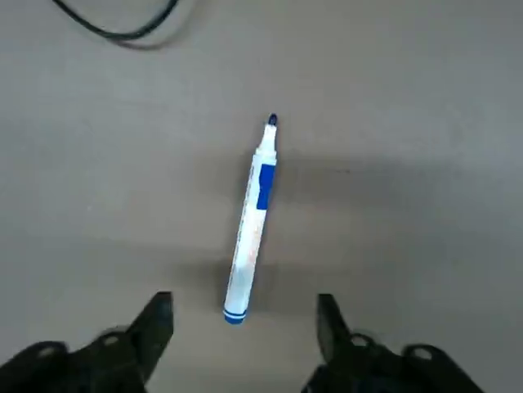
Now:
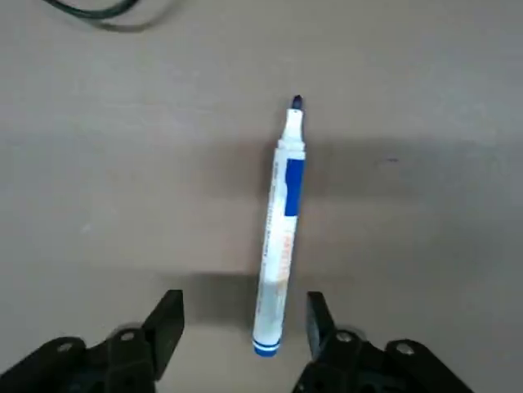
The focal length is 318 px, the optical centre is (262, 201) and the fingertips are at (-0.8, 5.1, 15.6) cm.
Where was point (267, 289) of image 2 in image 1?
[239, 270]
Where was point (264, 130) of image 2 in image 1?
[244, 140]
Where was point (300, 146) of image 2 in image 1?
[273, 154]
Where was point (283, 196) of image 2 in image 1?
[257, 193]
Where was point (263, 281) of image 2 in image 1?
[236, 262]
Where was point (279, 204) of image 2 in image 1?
[252, 199]
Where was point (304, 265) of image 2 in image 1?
[271, 253]
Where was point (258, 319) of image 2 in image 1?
[229, 294]
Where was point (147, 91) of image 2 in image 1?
[152, 99]
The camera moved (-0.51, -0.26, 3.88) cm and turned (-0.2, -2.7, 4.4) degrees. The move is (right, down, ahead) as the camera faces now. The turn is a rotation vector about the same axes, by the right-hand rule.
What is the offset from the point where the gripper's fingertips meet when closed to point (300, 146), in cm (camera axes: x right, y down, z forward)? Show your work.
Same point in image 1: (273, 154)
Lens distortion: small
Corrected for the turn = (273, 154) rotated by (0.2, 2.7, -4.4) degrees = (284, 151)
Parallax in x = 284 - 300 = -16 px
Pixels from centre = 284 - 262 = 22 px
Depth = (focal length · move right - pixels from centre · move ahead) / parallax = (318 · (-0.51) - 22 · 3.88) / (-16) = (-162.18 - 85.36) / (-16) = -247.54 / (-16) = 15.5 cm
Right of the camera = (x - centre x) · depth / focal length = (300 - 262) · 15.5 / 318 = 1.9 cm
Down from the camera = (y - centre y) · depth / focal length = (146 - 201) · 15.5 / 318 = -2.7 cm
Offset = (right, down, depth) - fingertips = (1.9, -2.7, 15.5) - (-0.8, 5.1, 15.6) = (2.7, -7.8, -0.1) cm
Between the fingers? no
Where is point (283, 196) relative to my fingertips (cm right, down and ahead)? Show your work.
Same point in image 1: (257, 193)
Lens distortion: small
Corrected for the turn = (257, 193) rotated by (0.2, 2.7, -4.4) degrees = (271, 192)
Parallax in x = 271 - 283 = -12 px
Pixels from centre = 271 - 262 = 9 px
Depth = (focal length · move right - pixels from centre · move ahead) / parallax = (318 · (-0.51) - 9 · 3.88) / (-12) = (-162.18 - 34.92) / (-12) = -197.1 / (-12) = 16.4 cm
Right of the camera = (x - centre x) · depth / focal length = (283 - 262) · 16.4 / 318 = 1.1 cm
Down from the camera = (y - centre y) · depth / focal length = (196 - 201) · 16.4 / 318 = -0.3 cm
Offset = (right, down, depth) - fingertips = (1.1, -0.3, 16.4) - (-0.8, 5.1, 15.6) = (1.9, -5.4, 0.8) cm
Between the fingers? no
